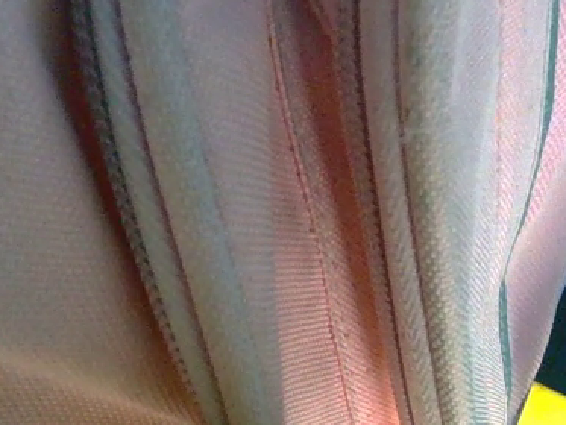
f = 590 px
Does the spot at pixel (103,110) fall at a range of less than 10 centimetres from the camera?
Yes
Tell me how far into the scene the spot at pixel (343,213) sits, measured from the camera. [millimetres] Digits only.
94
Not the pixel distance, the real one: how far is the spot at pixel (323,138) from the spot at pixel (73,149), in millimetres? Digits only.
37
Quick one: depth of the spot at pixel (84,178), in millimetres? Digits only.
71
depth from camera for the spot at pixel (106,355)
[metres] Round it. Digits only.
0.08
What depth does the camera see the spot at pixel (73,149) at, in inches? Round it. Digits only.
3
